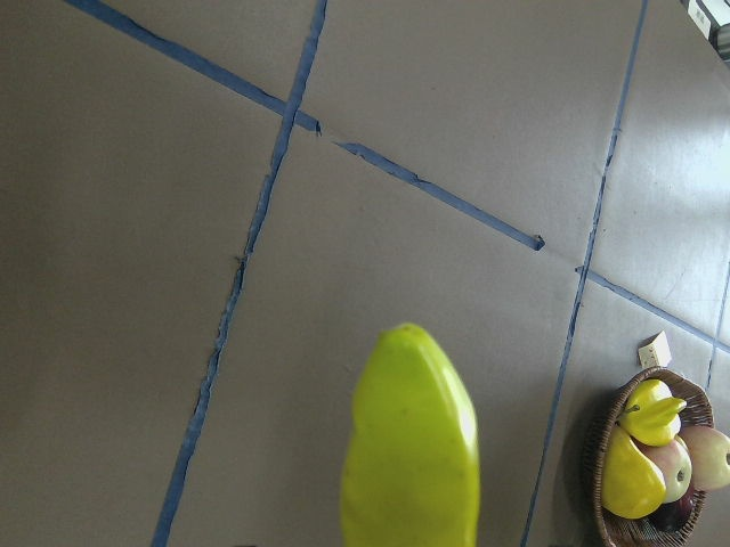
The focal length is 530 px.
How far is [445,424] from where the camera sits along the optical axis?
0.151 metres

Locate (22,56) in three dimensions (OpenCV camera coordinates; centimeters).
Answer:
(-18.0, -11.6, 27.7)

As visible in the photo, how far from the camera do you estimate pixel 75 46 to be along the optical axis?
29.1cm

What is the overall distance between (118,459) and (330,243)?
0.198 m

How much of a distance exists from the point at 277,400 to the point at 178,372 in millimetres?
76

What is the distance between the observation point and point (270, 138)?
36.3 centimetres

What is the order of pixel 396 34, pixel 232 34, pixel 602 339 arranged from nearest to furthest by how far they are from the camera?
pixel 232 34, pixel 396 34, pixel 602 339

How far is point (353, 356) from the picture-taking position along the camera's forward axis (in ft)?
1.365

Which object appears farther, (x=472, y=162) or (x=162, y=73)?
(x=472, y=162)

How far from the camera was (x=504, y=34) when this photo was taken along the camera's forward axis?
1.631 ft

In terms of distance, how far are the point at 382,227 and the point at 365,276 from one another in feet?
0.139

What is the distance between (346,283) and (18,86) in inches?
9.34

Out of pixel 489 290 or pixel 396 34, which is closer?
pixel 396 34

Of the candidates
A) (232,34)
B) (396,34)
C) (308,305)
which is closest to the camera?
(232,34)

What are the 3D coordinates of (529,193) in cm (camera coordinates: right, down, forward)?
(16.5, -8.4, 53.3)

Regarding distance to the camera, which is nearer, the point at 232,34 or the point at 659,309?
the point at 232,34

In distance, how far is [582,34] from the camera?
569 mm

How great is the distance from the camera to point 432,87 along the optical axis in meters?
0.448

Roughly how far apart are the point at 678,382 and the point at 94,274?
0.671 metres

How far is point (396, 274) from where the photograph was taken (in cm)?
43.7

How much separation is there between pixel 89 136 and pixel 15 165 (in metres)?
0.041

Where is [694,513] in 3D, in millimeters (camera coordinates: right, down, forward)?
(436, 315, 699)

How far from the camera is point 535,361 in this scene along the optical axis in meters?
0.556
